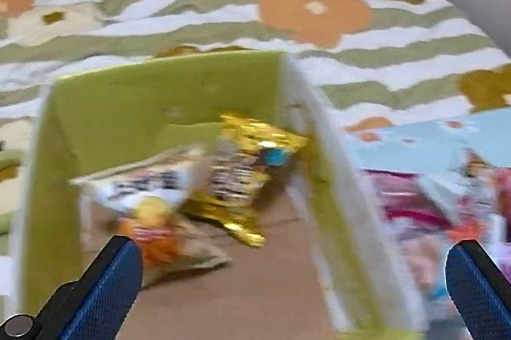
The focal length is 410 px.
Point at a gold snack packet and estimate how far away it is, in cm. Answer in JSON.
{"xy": [243, 169], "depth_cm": 38.4}
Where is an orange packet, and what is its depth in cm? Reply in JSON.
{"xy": [162, 247], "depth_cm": 31.5}
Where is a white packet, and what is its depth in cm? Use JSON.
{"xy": [146, 185], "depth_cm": 31.9}
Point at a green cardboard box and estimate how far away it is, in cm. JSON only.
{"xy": [157, 95], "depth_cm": 39.7}
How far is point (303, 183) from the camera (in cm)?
40.6
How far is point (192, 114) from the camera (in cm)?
42.5
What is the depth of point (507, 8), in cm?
111.2
